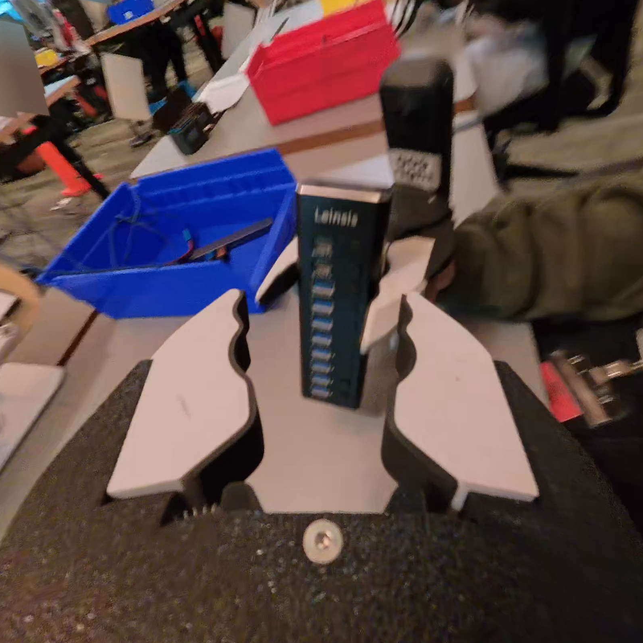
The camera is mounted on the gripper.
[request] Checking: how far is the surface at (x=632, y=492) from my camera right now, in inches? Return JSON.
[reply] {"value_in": 9.3}
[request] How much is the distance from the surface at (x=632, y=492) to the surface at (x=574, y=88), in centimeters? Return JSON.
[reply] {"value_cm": 105.7}
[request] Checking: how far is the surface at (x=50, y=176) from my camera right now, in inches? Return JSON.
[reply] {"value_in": 139.0}
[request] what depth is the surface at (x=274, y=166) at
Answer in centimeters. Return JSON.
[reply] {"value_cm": 45.1}
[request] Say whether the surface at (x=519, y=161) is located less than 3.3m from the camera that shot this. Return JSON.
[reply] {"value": true}
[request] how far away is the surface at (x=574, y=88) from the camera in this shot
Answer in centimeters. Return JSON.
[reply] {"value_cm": 84.3}
